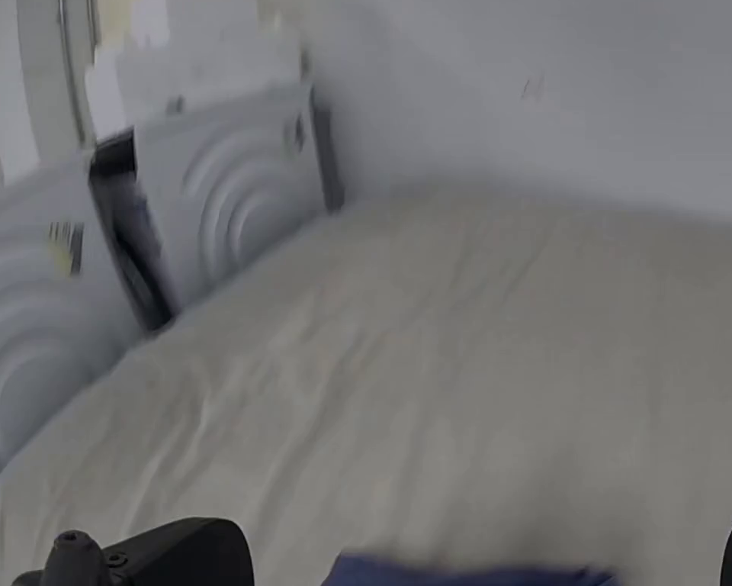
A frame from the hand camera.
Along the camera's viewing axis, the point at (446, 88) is 105.5 centimeters out.
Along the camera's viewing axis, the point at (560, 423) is 38.7 centimeters out.
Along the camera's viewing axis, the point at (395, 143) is 122.0 centimeters out.
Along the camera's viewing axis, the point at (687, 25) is 63.9 centimeters out.
